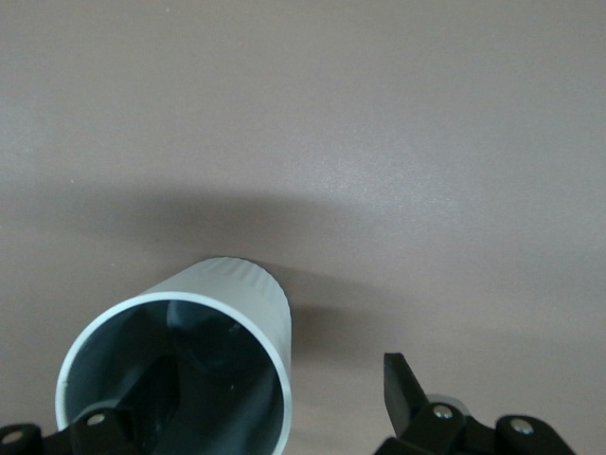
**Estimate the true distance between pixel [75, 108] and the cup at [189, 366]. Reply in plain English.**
It's about 0.161 metres.

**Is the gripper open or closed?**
The gripper is open.

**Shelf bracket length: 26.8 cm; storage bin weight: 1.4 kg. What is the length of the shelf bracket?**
The shelf bracket is 26.8 cm long.

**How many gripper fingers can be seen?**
Two gripper fingers can be seen.

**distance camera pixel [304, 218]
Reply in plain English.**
About 0.214 metres.

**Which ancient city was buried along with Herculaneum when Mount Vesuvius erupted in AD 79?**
Pompeii was buried in that eruption.

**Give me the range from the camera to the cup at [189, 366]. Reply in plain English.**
0.205 metres or so.

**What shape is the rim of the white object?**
The rim is round.

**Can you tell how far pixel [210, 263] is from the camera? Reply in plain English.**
The depth is 0.198 metres.

